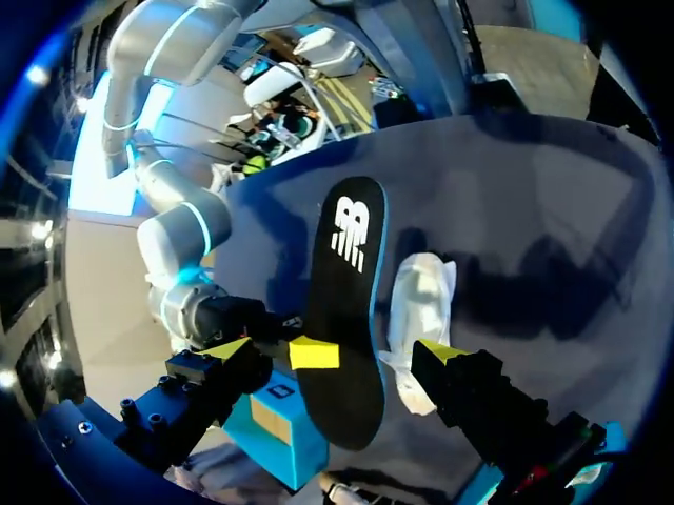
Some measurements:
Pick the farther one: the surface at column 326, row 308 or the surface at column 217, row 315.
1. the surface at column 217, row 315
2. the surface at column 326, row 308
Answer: 1
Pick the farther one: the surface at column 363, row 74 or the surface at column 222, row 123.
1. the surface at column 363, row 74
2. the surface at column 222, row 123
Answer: 2
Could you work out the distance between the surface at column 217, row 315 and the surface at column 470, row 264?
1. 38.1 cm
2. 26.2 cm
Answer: 1
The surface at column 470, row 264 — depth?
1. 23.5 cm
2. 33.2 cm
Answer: 2
